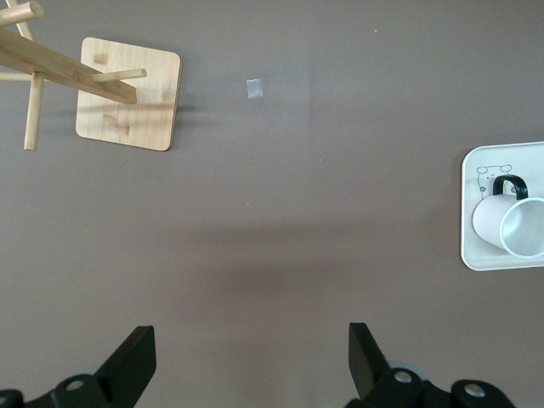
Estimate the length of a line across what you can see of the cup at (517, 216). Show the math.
Physical span ≈ 8.7 cm
Endpoints: (501, 247), (528, 196)
Span in the image = √((528 − 501)² + (247 − 196)²) = 58 px
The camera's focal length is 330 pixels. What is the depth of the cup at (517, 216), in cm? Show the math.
Depth = focal length × physical span ÷ span in the image = 330 × 8.7 ÷ 58 = 49.5 cm
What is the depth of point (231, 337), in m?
0.606
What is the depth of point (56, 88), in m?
0.547
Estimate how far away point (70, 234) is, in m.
0.581
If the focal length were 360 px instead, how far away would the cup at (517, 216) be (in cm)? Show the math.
Depth = focal length × physical span ÷ span in the image = 360 × 8.7 ÷ 58 = 54.0 cm
